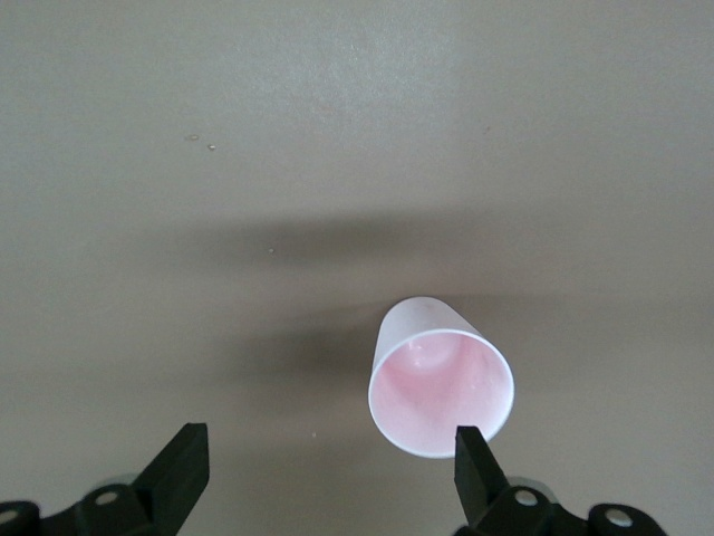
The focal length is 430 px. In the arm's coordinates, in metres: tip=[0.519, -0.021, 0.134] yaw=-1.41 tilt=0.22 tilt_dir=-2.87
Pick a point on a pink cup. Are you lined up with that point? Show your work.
Pink cup: at (442, 379)
Going straight down, the gripper lands at: (340, 303)
Error right in the image ≈ 0.067 m
Error up in the image ≈ -0.046 m
Image right, in the arm's axes = (cos(yaw), sin(yaw)) = (cos(-1.41), sin(-1.41)) = (0.160, -0.987)
Image up, in the arm's axes = (-sin(yaw), cos(yaw)) = (0.987, 0.160)
Move = error right * image right + error up * image up = 0.067 * (0.160, -0.987) + (-0.046) * (0.987, 0.160) = (-0.035, -0.073) m
Goal = tip + move = (0.519, -0.021) + (-0.035, -0.073) = (0.484, -0.094) m
Distance to move = sqrt((-0.035)^2 + (-0.073)^2) = 0.081 m
Lined up (within 0.02 m)? 0.081 >= 0.02, so no
